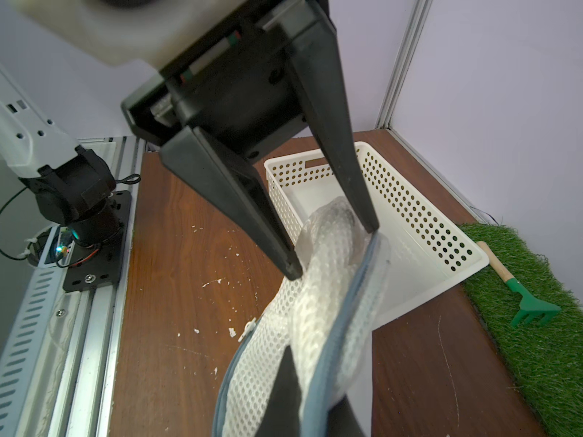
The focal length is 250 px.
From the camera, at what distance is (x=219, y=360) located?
335 millimetres

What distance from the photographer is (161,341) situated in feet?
1.138

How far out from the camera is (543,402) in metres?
0.318

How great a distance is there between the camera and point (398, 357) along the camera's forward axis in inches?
13.97

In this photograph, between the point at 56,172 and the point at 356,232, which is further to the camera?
the point at 56,172

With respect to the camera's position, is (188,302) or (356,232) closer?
(356,232)

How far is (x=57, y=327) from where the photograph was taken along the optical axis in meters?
0.351

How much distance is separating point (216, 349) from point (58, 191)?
0.945 ft

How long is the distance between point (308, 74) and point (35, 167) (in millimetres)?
380

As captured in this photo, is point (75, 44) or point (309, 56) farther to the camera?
point (309, 56)

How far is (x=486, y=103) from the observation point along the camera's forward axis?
1.713ft

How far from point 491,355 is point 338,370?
0.445 metres

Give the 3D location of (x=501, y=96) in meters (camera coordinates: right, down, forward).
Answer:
(0.432, -0.234, 0.494)

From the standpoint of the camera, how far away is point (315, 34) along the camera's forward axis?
0.095m

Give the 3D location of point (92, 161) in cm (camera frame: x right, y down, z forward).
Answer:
(-28.8, -7.7, 35.8)

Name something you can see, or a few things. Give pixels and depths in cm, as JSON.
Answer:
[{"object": "white perforated basket", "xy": [407, 228], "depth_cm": 49.8}]

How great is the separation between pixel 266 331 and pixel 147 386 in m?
0.264

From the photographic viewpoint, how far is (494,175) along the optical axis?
0.530 meters
